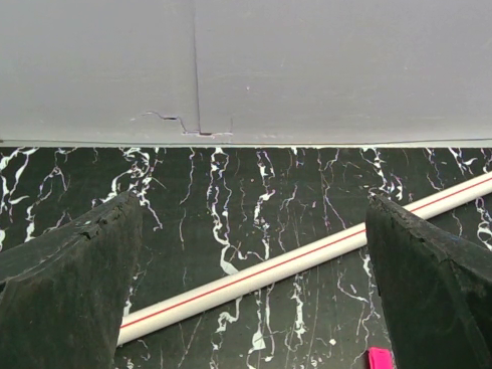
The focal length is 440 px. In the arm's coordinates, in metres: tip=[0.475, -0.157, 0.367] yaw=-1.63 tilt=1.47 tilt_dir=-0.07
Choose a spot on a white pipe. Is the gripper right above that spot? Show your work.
White pipe: at (200, 299)
Going straight down, the gripper lands at: (234, 364)
Error right in the picture ≈ -0.039 m
Error up in the picture ≈ 0.059 m
Picture right, in the arm's axes = (cos(yaw), sin(yaw)) = (cos(-1.63), sin(-1.63)) = (-0.059, -0.998)
Picture up, in the arm's axes = (-sin(yaw), cos(yaw)) = (0.998, -0.059)
Move = error right * picture right + error up * picture up = -0.039 * (-0.059, -0.998) + 0.059 * (0.998, -0.059) = (0.061, 0.035) m
Target = tip + move = (0.475, -0.157) + (0.061, 0.035) = (0.536, -0.122) m
Distance to move = sqrt(0.061^2 + 0.035^2) = 0.070 m
Lined up (within 0.02 m)? 0.070 >= 0.02, so no
